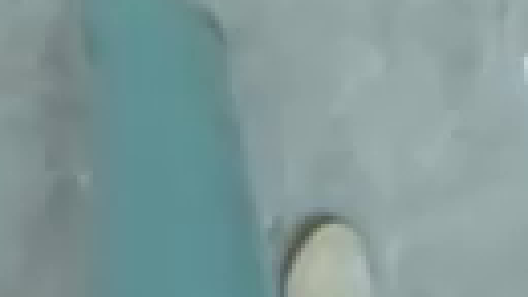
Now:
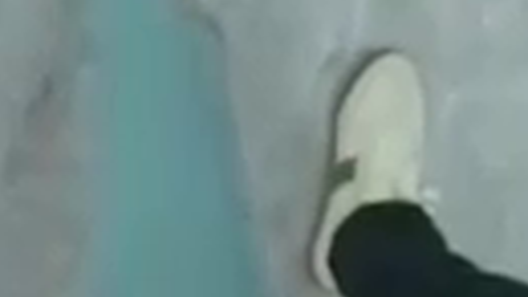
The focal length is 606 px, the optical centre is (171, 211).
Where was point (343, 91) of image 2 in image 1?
[288, 262]
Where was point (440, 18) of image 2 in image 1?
[376, 170]
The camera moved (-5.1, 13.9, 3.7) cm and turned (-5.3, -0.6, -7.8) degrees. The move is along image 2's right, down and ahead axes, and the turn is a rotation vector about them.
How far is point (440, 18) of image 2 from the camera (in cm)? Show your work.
Same point in image 1: (376, 170)
Lens distortion: too large to triangulate
Depth ≈ 62.6 cm
